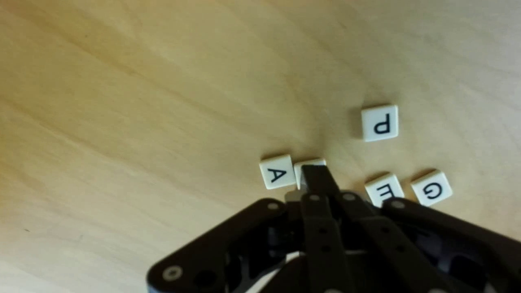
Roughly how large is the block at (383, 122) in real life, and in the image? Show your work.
Physical size ≈ 1.9 cm
Opposite edges: (362, 125), (398, 121)
Size in pixels = √((398 - 362)² + (125 - 121)²) = 36 px
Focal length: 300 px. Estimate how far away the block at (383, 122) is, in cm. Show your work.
Depth = focal length × physical size / size in pixels = 300 × 1.9 / 36 = 15.8 cm
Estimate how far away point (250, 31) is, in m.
0.15
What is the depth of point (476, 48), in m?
0.15
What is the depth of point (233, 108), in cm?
16.7
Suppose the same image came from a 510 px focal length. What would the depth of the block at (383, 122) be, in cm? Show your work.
Depth = focal length × physical size / size in pixels = 510 × 1.9 / 36 = 26.9 cm
